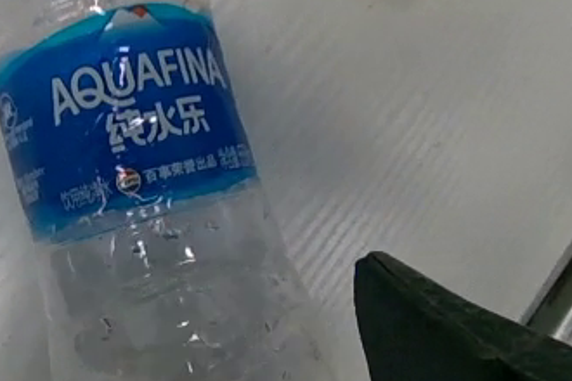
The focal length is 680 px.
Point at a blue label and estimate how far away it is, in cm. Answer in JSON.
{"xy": [117, 113], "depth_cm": 14.1}
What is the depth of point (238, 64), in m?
0.21
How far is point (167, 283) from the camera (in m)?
0.14
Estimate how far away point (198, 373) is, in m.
0.14
